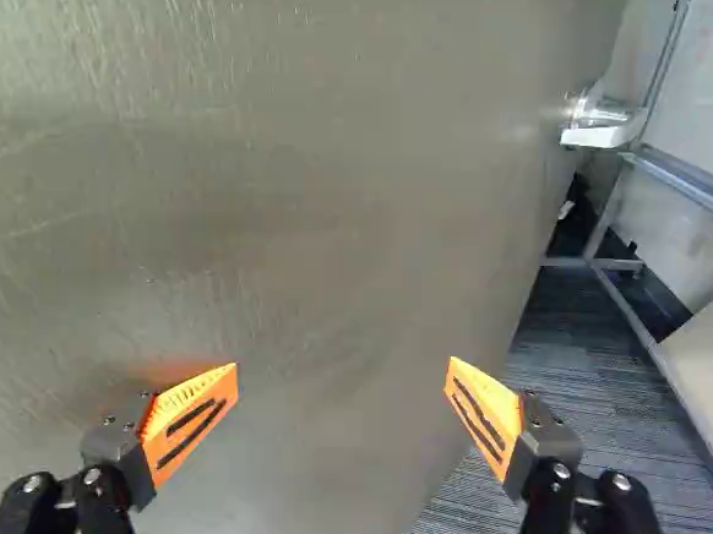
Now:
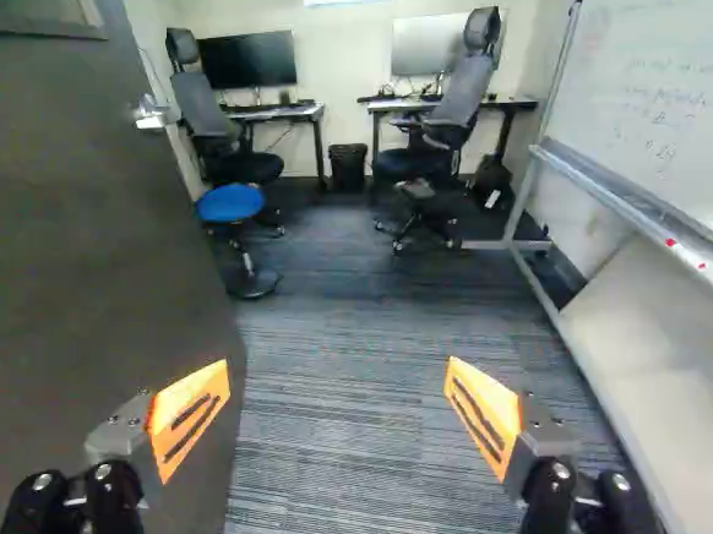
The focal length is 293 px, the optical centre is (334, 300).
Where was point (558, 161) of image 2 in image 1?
[659, 170]
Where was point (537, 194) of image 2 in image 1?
[623, 205]
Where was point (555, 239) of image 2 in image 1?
[646, 258]
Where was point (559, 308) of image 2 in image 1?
[657, 340]
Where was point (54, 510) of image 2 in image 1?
on the gripper
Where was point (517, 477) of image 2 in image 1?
on the gripper
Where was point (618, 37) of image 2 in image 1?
out of view
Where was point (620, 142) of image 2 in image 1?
out of view
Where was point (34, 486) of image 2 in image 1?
on the gripper
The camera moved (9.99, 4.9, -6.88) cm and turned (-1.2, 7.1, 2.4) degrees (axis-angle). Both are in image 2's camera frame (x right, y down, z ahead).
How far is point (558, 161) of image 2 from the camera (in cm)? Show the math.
Same point in image 1: (659, 170)
Lens distortion: too large to triangulate
Estimated depth ~ 121.3 cm
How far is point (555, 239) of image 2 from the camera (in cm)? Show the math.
Same point in image 1: (646, 258)
Lens distortion: too large to triangulate
Estimated depth ~ 177.1 cm
